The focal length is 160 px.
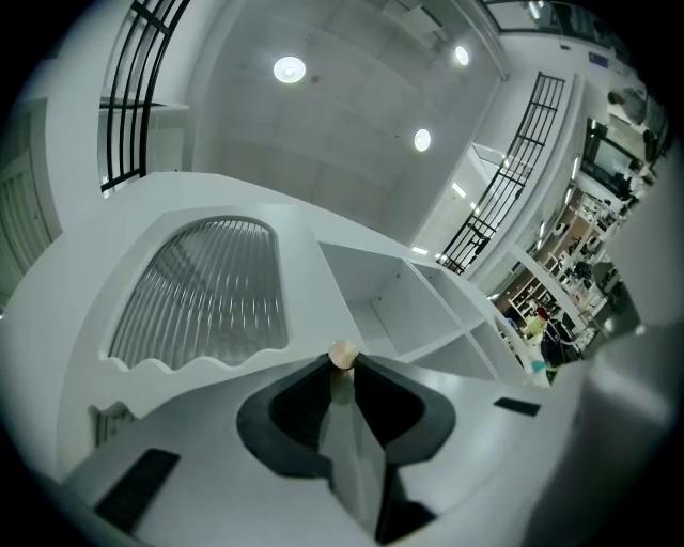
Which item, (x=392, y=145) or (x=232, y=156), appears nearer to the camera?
(x=232, y=156)

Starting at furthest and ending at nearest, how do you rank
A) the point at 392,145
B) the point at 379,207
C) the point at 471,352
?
the point at 379,207
the point at 392,145
the point at 471,352

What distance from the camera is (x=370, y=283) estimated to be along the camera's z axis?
1.957 ft

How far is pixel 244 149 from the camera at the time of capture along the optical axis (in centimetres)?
313.4

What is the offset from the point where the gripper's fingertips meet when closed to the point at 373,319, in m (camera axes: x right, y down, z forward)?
(0.124, 0.122, 0.509)

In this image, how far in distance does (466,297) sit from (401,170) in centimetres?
535.1

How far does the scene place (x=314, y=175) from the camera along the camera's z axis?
411.3 centimetres

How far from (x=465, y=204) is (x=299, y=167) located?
18.933ft

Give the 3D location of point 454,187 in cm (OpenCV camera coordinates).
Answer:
(386.7, -298.9, 437.9)

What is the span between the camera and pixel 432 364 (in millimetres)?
417

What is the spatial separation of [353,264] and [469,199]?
6672mm

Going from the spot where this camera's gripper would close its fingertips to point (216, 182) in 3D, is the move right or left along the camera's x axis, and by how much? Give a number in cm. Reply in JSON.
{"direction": "left", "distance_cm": 121.4}

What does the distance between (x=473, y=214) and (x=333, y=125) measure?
14.644 feet

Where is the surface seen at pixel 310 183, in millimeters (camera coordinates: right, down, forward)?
(-843, -2653, 4210)

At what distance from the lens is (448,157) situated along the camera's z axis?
11.775ft

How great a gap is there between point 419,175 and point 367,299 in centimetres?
537.2

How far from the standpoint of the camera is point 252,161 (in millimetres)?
3405

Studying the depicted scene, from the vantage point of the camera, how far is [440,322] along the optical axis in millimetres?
420

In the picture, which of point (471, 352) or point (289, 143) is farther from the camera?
point (289, 143)

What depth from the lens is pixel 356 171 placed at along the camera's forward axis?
4.273 m

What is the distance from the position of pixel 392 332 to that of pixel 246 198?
138.8 cm

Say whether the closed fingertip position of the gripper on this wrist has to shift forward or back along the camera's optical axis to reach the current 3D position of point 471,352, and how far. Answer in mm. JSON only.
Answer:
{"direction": "forward", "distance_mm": 220}

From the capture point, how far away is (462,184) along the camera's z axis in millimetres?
4199

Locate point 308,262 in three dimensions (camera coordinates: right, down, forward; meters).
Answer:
(-0.036, -0.016, 0.183)

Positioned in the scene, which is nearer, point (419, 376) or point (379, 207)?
point (419, 376)

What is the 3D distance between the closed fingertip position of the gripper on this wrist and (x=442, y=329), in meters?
0.431

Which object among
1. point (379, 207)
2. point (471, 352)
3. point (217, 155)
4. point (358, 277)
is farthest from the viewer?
point (379, 207)
